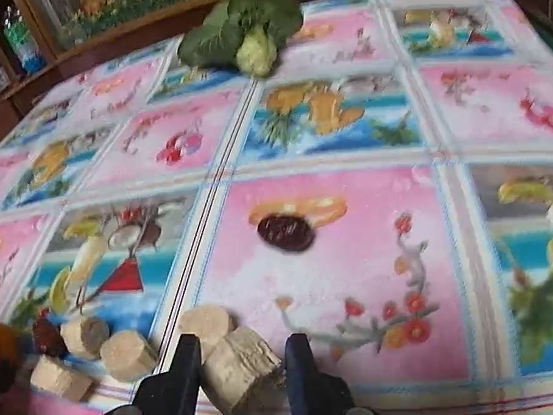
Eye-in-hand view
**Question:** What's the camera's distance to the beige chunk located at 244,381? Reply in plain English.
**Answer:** 0.104 m or so.

